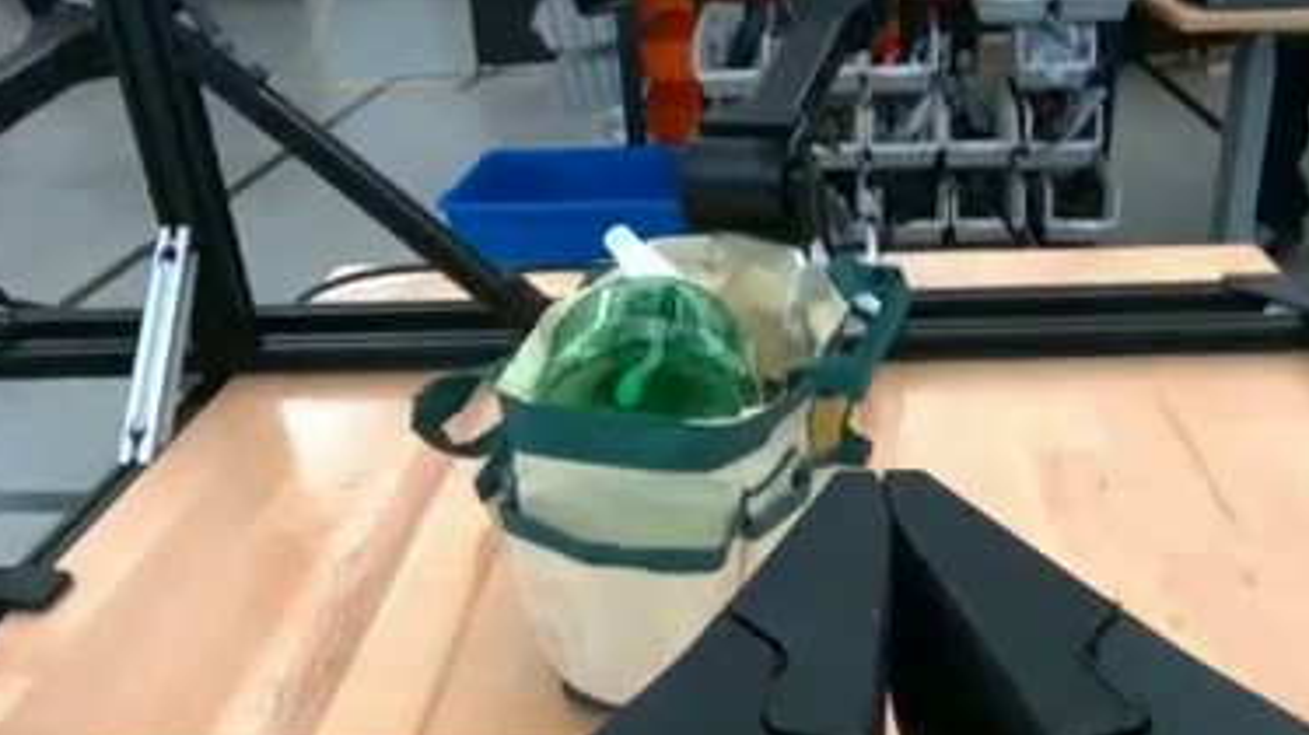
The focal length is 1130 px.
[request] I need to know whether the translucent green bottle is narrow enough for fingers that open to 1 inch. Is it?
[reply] No
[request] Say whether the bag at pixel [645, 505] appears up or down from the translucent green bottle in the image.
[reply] down
